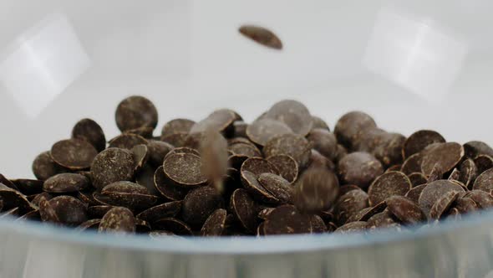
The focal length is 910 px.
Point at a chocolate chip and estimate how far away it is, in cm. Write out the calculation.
Location: (127, 199)
Endpoints: (93, 195), (155, 202)
Apparent size = √((155 − 93)² + (202 − 195)²) = 62 px
Actual size ≈ 1.7 cm
Depth = focal length × actual size / apparent size = 910 × 1.7 / 62 = 25.0 cm
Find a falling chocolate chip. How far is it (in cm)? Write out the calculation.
Location: (261, 36)
Endpoints: (240, 27), (282, 45)
Apparent size = √((282 − 240)² + (45 − 27)²) = 46 px
Actual size ≈ 1.6 cm
Depth = focal length × actual size / apparent size = 910 × 1.6 / 46 = 31.7 cm
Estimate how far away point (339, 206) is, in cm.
26.3
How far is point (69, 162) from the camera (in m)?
0.275
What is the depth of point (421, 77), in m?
0.319
